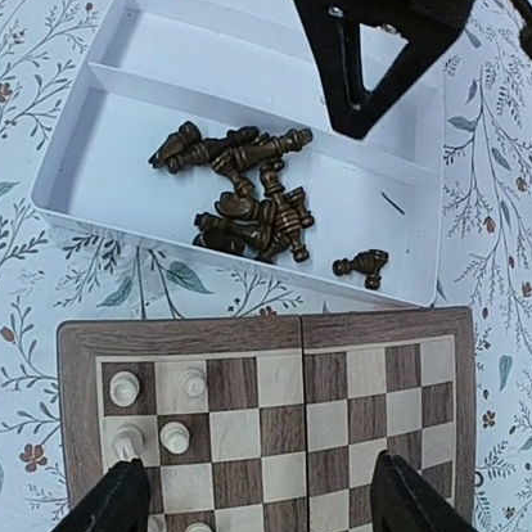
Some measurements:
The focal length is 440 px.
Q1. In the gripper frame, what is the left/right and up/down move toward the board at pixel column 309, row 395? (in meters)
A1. Right 0.033 m, then down 0.098 m.

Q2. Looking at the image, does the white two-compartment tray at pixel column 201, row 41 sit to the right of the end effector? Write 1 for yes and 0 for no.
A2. 0

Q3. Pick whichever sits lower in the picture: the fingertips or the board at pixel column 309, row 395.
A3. The fingertips.

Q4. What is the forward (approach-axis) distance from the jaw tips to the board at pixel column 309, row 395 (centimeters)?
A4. ~13.4 cm.

